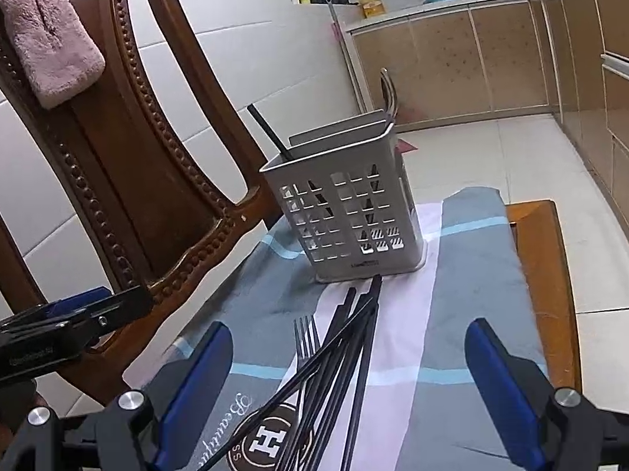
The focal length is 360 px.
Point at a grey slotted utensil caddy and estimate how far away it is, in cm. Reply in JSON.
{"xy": [345, 198], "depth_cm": 37.2}
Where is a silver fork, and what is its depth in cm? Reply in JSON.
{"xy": [305, 331], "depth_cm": 37.2}
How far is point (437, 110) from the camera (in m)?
2.203
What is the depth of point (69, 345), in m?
0.122
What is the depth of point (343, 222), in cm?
38.9
